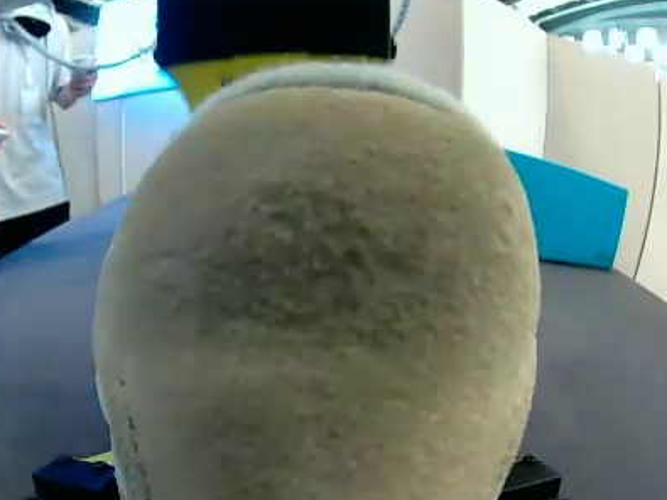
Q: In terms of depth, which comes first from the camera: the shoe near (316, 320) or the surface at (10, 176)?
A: shoe near (316, 320)
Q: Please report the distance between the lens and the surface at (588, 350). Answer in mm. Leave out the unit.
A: 225
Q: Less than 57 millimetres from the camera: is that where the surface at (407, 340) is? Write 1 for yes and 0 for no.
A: 1
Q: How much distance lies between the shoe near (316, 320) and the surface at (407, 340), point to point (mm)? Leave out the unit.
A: 12
